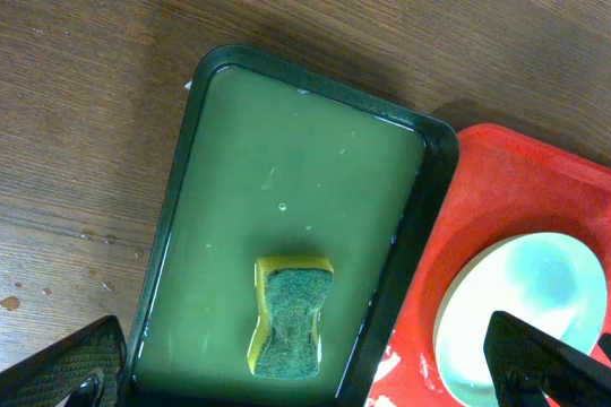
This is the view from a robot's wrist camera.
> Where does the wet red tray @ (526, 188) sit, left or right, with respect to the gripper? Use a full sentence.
With respect to the fingers, the wet red tray is located on the right.
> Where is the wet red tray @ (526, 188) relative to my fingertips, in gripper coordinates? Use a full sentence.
The fingertips will meet the wet red tray @ (526, 188) after a gripper-frame move of 200 mm right, 61 mm down and 235 mm forward.
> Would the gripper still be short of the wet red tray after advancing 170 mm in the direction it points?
Yes
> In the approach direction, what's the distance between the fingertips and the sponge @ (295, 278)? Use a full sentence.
Along the gripper's pointing direction, the sponge lies ahead of the fingertips by 145 mm.
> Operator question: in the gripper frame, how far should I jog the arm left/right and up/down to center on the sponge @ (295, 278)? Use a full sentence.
To center the sponge @ (295, 278) on the tool axis, the gripper moves 8 mm left and 94 mm down.
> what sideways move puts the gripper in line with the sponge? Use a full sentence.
The horizontal offset in the image from the tool tip to the sponge is 8 mm left.
